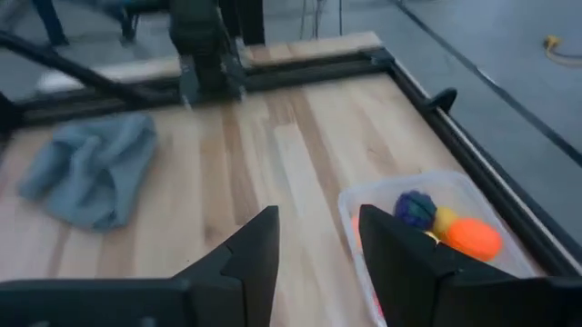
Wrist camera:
(1) Say which is more distant from the camera: the surface at 497,131 or the surface at 366,28.
Solution: The surface at 366,28
(2) Say the depth of the surface at 161,95.
Solution: 0.56 m
(3) How far does the camera sit from the surface at 336,153?
Solution: 0.48 m
(4) Which of these two is further from the camera: the surface at 86,60, the surface at 165,213?
Solution: The surface at 86,60
(5) Report the point-to-point distance between the surface at 336,153 and the surface at 161,95.
Solution: 0.35 m
(6) what is distance between the surface at 559,65 and the surface at 497,131
Solution: 1.06 m
(7) What's the as-the-crow-flies distance from the surface at 366,28 to the surface at 86,60?
Solution: 2.42 m
(8) Estimate the distance between the camera and the surface at 559,65.
Solution: 2.23 m
